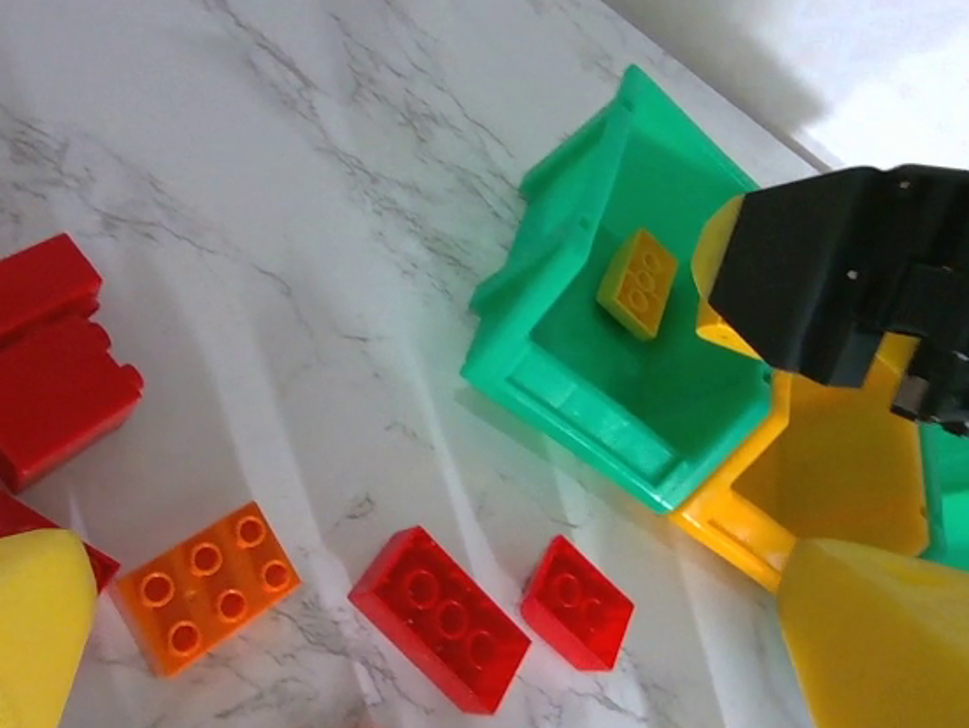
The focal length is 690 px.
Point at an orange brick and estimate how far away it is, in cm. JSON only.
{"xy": [191, 597], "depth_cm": 20.2}
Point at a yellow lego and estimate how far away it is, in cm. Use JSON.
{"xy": [635, 288], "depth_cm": 36.6}
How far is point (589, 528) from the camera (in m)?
0.322
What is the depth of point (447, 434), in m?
0.298
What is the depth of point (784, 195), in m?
0.200
